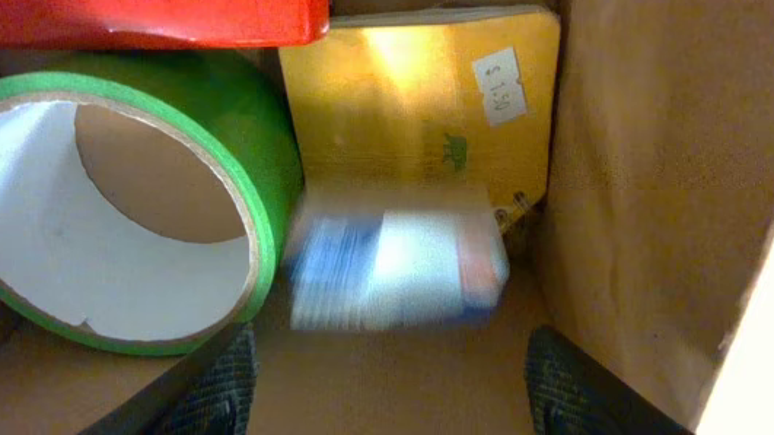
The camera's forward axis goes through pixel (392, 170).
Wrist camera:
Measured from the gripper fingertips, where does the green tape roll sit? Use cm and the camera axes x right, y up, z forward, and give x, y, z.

(-8.8, -0.6, 6.7)

